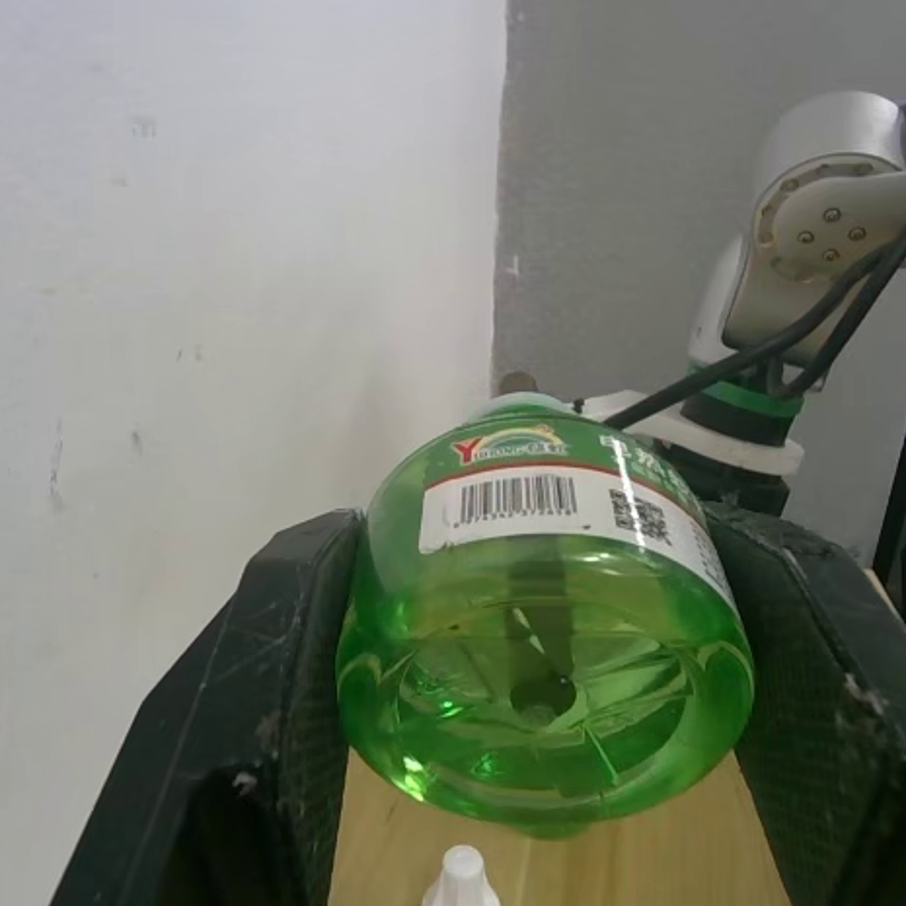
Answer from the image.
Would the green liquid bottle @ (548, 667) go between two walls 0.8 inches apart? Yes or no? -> No.
